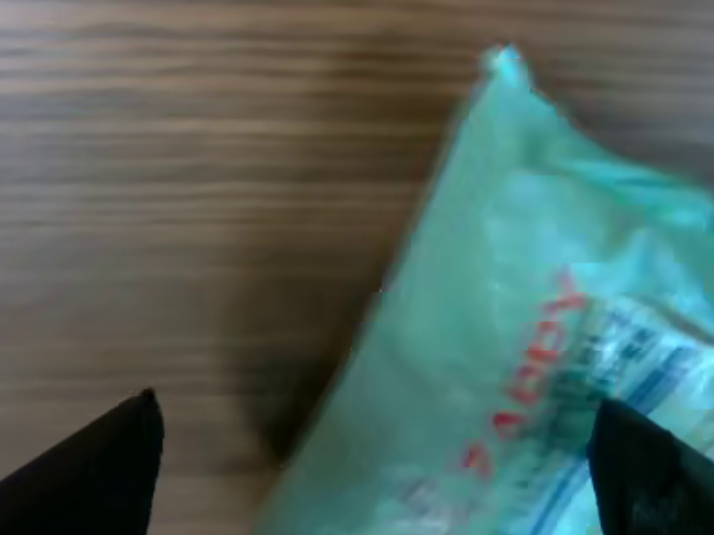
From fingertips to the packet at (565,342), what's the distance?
3.3 centimetres.
